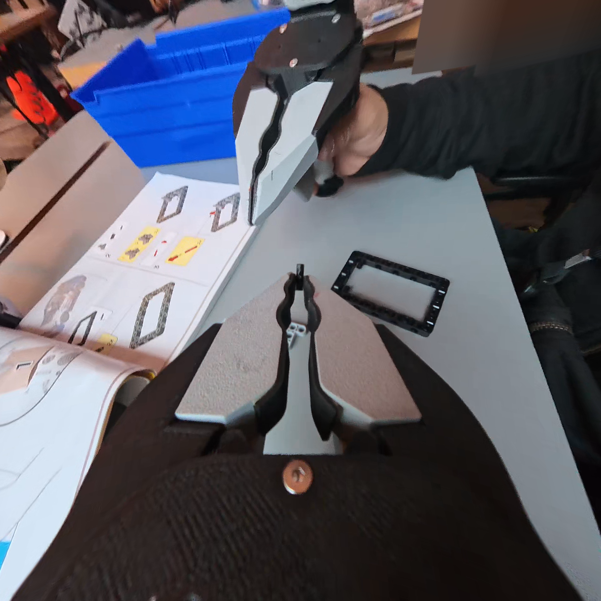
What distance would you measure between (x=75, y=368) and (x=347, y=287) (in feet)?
0.71

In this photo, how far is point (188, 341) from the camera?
22.4 centimetres

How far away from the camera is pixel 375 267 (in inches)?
9.36

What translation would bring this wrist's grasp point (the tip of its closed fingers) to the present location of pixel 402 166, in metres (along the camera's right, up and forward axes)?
(0.114, 0.134, 0.128)

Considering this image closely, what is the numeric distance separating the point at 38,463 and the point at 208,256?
0.655ft

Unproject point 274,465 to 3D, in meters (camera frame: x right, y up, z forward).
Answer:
(-0.005, -0.034, 0.051)

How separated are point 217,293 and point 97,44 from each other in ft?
2.51

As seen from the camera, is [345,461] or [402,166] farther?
[402,166]

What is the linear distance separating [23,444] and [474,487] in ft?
0.82

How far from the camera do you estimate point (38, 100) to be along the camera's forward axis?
1842 mm

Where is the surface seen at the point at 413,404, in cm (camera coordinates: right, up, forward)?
(3.0, -2.8, 6.8)

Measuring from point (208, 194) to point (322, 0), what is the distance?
0.22 meters

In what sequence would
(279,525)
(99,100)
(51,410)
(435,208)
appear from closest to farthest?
1. (279,525)
2. (51,410)
3. (435,208)
4. (99,100)

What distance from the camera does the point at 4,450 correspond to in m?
0.17

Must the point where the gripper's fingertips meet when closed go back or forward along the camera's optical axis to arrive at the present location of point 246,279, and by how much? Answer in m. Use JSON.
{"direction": "forward", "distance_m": 0.104}

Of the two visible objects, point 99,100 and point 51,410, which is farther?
point 99,100

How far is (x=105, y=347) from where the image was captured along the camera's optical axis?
0.23 metres

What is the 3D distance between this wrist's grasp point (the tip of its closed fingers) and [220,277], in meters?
0.13

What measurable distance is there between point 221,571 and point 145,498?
1.9 cm

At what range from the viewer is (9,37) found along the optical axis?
48.73 inches

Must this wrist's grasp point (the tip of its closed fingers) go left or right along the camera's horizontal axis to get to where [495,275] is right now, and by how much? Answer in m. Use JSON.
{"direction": "right", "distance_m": 0.169}

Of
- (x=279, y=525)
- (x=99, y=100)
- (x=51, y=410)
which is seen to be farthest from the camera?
(x=99, y=100)

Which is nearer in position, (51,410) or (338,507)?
(338,507)

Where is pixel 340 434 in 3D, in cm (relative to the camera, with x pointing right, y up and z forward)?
(1.2, -3.9, 7.3)

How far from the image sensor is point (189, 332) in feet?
0.74

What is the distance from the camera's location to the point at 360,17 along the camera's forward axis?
16.28 inches

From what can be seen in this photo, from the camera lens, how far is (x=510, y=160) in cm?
28.3
